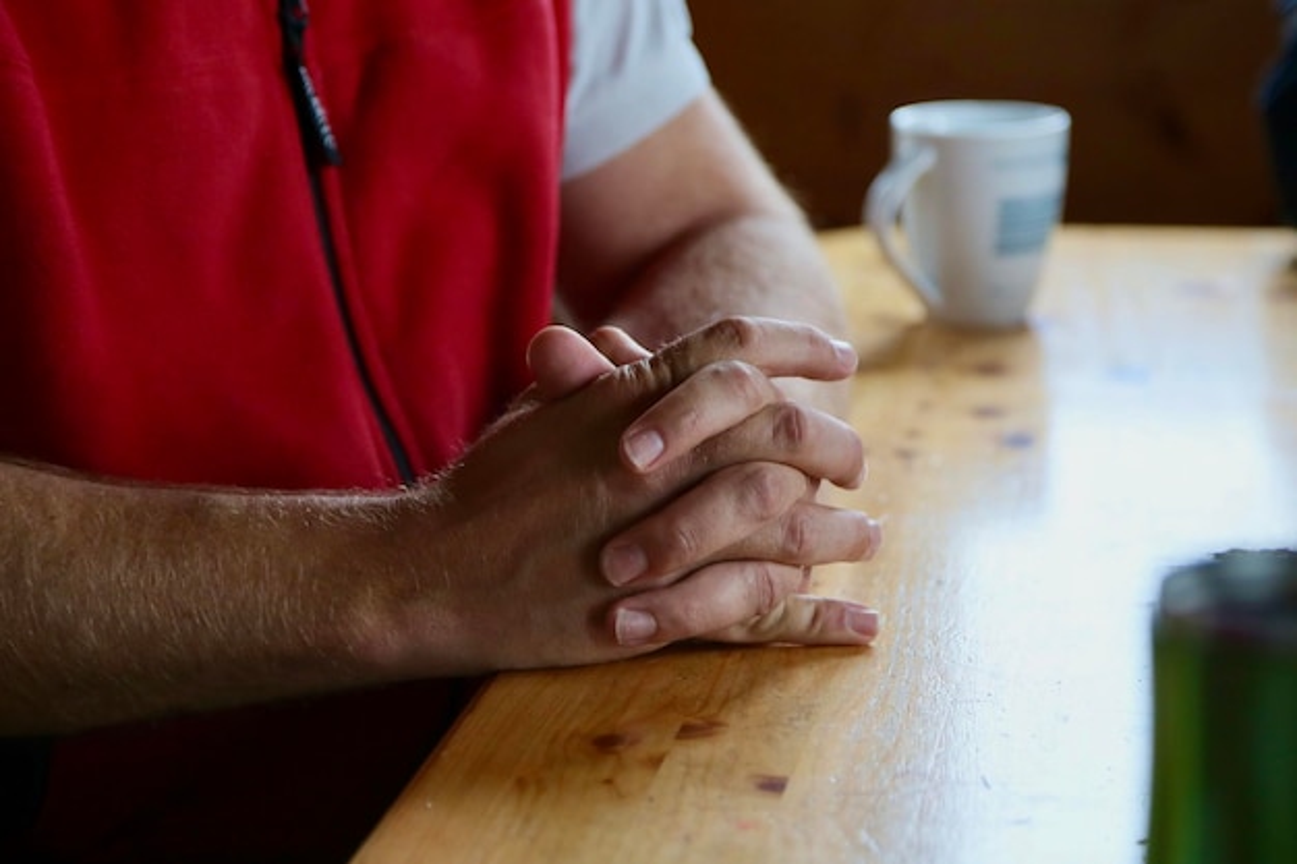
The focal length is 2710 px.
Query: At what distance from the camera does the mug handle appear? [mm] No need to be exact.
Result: The mug handle appears at a camera distance of 1275mm.
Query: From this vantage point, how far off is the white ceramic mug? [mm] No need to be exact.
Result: The white ceramic mug appears at a camera distance of 1263mm.
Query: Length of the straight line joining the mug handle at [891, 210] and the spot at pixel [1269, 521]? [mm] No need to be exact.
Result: The spot at pixel [1269, 521] lies at a distance from the mug handle at [891, 210] of about 318mm.
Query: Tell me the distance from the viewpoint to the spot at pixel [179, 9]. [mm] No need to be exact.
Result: In this image, the depth of the spot at pixel [179, 9] is roughly 1026mm.
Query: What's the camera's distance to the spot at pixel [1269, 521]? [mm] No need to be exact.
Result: The spot at pixel [1269, 521] sits 1013mm from the camera.
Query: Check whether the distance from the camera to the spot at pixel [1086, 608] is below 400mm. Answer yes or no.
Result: no
